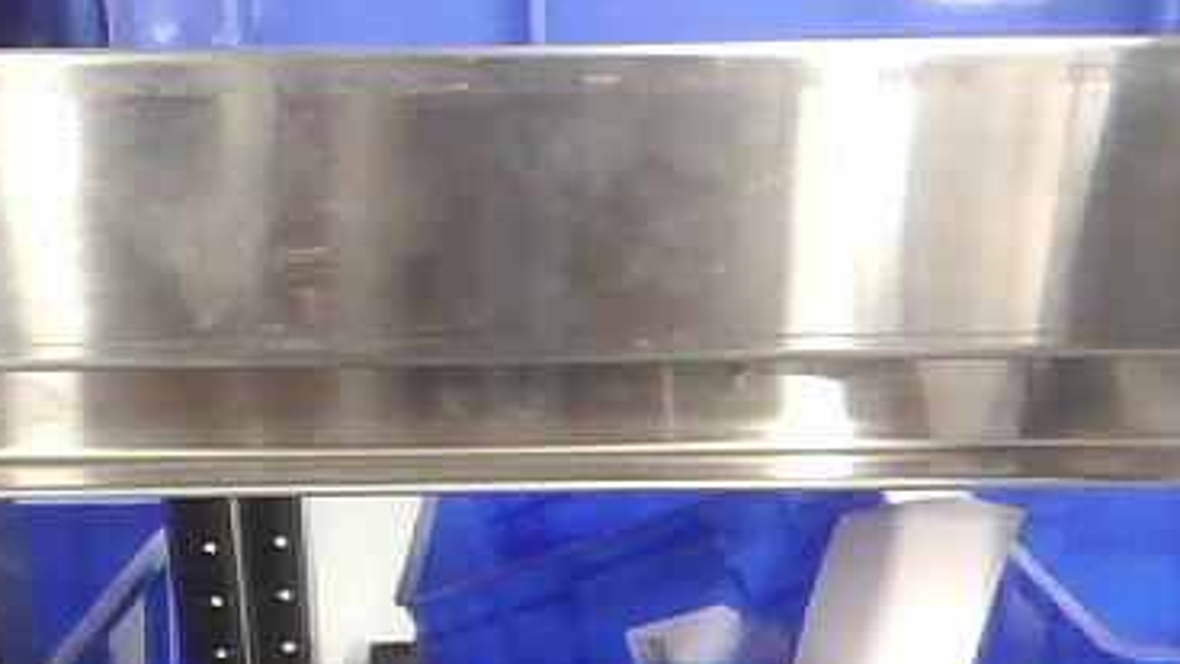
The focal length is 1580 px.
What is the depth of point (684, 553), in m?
0.976
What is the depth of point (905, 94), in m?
0.341
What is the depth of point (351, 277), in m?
0.351
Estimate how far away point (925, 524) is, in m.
0.955
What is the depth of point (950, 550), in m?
0.935
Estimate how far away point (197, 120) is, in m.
0.342
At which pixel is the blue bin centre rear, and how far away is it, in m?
(533, 582), 1.001 m
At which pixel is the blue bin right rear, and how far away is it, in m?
(1101, 601), 1.429 m
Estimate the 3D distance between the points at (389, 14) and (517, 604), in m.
0.675
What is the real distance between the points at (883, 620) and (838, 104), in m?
0.627
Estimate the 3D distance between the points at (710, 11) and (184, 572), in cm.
100.4
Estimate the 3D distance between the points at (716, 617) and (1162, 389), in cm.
62.3
